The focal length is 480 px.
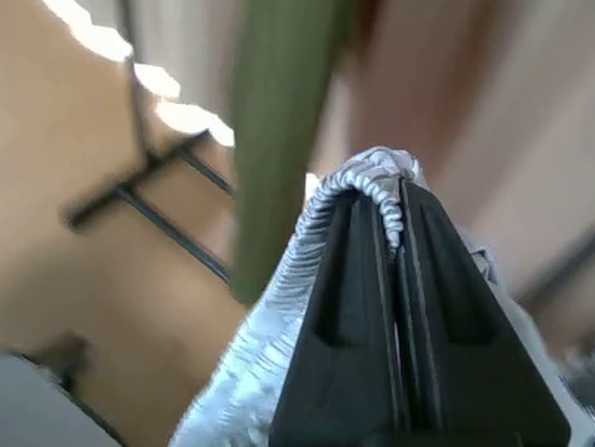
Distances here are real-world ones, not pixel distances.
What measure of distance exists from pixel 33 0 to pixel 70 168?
0.559 m

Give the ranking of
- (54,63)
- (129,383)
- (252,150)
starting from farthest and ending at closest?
(54,63) > (129,383) > (252,150)

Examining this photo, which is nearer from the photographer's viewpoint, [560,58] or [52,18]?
[560,58]

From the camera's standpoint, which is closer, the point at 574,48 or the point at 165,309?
the point at 574,48

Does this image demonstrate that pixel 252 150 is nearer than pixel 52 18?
Yes

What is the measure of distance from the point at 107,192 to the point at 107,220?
62mm

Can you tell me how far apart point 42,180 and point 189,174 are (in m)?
0.289

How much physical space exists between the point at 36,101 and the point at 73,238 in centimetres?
37.6

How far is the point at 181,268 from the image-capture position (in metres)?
0.966

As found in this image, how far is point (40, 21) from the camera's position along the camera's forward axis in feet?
4.170

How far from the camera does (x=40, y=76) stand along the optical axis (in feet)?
3.893

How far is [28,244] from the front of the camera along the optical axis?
3.181ft

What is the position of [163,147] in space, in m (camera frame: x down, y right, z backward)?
(-0.168, -0.288, -1.099)

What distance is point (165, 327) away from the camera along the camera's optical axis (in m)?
0.911

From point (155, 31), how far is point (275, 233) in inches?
25.73

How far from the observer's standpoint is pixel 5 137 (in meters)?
1.094

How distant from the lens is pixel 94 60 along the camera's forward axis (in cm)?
122.1

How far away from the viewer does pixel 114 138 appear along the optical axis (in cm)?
110.9

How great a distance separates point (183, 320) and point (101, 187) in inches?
13.20

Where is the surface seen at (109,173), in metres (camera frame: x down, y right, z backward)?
(-0.107, -0.391, -1.062)

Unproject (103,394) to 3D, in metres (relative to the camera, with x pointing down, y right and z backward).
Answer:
(0.285, -0.321, -0.850)

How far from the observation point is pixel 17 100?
1.146 metres

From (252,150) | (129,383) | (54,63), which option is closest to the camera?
(252,150)
